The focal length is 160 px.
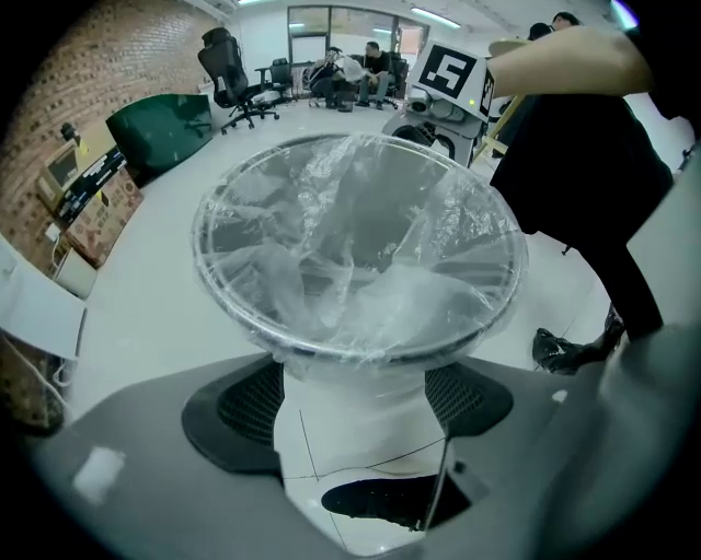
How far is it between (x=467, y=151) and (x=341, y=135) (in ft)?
0.506

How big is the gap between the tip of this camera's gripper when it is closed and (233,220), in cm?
14.2

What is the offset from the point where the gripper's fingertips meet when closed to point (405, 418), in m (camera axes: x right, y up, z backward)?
(0.096, -0.235, -0.151)

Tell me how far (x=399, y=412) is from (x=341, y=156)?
1.447 feet

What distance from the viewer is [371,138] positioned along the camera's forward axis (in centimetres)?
17.4

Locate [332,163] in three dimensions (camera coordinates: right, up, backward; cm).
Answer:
(-2.5, 13.3, -17.5)

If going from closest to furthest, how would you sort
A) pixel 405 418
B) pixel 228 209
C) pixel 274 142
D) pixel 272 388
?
pixel 272 388 → pixel 228 209 → pixel 405 418 → pixel 274 142

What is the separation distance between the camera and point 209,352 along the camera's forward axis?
287mm

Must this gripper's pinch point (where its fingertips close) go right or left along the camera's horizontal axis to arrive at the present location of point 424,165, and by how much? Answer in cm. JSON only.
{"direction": "right", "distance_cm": 8.0}

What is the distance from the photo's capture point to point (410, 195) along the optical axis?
0.201 metres

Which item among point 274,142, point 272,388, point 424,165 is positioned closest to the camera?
point 272,388

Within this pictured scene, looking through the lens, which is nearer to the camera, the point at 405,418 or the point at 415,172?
the point at 415,172

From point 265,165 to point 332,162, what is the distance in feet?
0.252

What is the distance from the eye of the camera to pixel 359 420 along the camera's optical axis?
0.256 m

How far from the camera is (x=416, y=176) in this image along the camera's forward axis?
18.6 centimetres

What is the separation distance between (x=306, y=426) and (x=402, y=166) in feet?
1.490

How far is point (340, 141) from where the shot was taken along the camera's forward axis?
171 millimetres

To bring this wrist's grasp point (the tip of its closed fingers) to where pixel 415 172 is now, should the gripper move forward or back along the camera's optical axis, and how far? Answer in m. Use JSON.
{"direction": "forward", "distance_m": 0.074}

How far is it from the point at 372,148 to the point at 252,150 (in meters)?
1.180

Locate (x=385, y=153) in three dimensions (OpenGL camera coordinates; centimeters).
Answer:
(4.0, 15.4, -18.1)

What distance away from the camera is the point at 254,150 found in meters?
0.846

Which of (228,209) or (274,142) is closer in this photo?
(228,209)

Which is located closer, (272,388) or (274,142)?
(272,388)

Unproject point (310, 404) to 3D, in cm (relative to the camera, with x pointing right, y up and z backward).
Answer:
(-8.2, -24.7, -26.3)

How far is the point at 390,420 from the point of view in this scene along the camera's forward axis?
0.847ft

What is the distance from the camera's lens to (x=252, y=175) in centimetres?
13.1

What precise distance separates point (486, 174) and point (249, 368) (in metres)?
1.585
